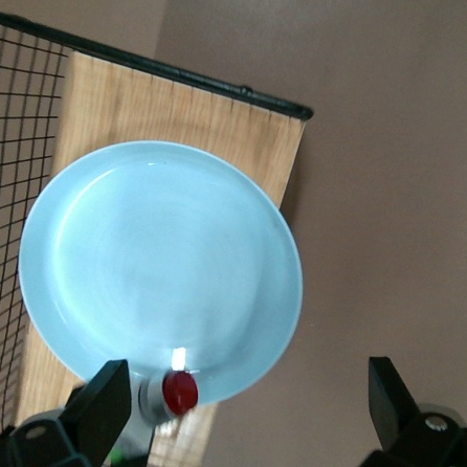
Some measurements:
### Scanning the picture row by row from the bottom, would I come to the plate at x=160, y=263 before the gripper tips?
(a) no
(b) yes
(a)

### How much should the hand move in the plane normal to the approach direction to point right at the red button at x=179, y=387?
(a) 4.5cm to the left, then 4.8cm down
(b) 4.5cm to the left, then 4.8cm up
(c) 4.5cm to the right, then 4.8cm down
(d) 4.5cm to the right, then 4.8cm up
(a)

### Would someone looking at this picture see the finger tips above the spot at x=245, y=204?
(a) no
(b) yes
(a)

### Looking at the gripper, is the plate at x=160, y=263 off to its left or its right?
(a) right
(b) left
(b)

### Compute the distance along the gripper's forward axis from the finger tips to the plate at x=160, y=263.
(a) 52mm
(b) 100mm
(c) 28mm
(b)

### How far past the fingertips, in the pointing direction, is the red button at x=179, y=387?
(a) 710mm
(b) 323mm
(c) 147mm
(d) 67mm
(d)

